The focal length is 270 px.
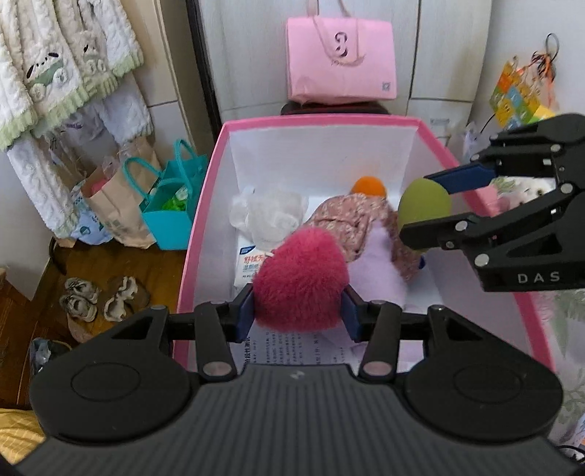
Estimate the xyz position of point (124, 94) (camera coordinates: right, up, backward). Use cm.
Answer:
(-60.9, 47.1, -75.1)

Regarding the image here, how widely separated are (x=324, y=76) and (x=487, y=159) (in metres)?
0.662

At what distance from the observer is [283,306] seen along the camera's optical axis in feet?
0.411

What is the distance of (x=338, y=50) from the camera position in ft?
2.139

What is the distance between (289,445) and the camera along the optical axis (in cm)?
3.8

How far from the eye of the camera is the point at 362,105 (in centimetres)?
76.5

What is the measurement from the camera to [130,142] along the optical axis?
84.7 cm

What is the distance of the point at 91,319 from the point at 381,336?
4.044 feet

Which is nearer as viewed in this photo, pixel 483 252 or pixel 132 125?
pixel 483 252

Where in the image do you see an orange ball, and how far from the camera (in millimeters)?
(368, 186), 278 millimeters

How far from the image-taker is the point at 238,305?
0.115 meters

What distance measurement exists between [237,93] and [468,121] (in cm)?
98.7

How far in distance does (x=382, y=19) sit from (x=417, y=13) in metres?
0.138

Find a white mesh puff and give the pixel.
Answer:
(269,212)

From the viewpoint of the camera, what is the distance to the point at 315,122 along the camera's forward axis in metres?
0.252

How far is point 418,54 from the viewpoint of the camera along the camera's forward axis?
75.5 centimetres

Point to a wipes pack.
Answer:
[249, 266]

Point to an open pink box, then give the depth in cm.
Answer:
(322, 120), 25.1 cm

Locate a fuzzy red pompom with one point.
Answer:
(301, 278)

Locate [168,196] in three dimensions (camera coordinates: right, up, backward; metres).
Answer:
(-0.439, 0.105, -0.870)

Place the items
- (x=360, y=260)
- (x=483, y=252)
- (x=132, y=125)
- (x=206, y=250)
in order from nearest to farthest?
1. (x=483, y=252)
2. (x=206, y=250)
3. (x=360, y=260)
4. (x=132, y=125)

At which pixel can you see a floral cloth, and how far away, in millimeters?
(351, 223), 226 millimeters

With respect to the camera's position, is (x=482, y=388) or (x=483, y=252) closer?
(x=482, y=388)
